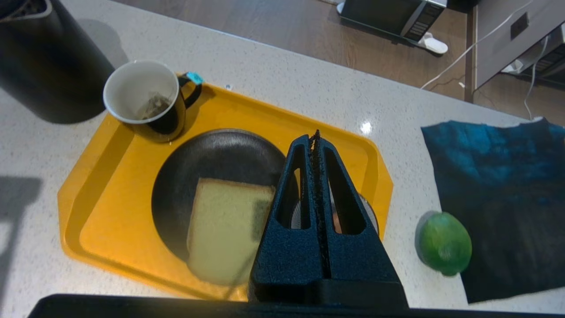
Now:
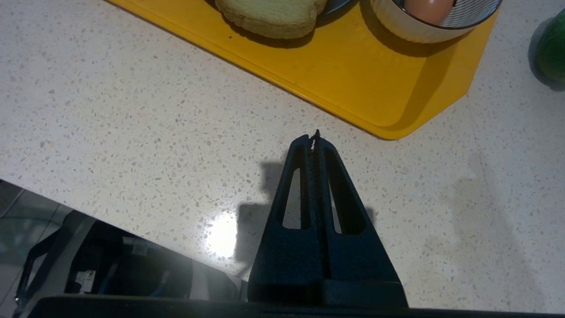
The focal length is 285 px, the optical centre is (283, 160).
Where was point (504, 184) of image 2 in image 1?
out of view
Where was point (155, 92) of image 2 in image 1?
out of view
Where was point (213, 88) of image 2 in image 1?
out of view
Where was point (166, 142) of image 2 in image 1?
out of view
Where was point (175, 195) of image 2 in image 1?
out of view
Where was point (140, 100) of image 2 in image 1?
out of view
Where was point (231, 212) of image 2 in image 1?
out of view
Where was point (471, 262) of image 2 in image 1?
out of view
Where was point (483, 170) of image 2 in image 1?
out of view
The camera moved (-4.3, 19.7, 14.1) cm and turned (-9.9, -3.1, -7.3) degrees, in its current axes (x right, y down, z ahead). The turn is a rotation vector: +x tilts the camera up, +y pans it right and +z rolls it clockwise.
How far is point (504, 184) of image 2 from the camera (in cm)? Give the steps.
Same point in image 1: out of view, so can't triangulate
Depth by eye ≈ 26.8 cm
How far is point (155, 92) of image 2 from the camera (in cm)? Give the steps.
Same point in image 1: out of view, so can't triangulate
Depth by eye ≈ 25.9 cm
